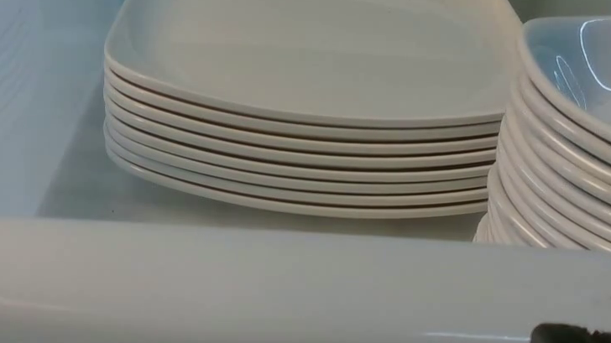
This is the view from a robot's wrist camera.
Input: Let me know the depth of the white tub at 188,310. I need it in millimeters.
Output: About 132 millimeters from the camera.
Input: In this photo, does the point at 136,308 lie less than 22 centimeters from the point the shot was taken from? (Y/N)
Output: Y
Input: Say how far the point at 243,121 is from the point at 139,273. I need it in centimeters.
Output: That's roughly 22 centimeters.
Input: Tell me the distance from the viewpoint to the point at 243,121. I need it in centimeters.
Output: 35 centimeters or so.
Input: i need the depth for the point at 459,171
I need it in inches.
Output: The camera is 14 inches from the point at 459,171.
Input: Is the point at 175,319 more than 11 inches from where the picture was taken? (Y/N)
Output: N
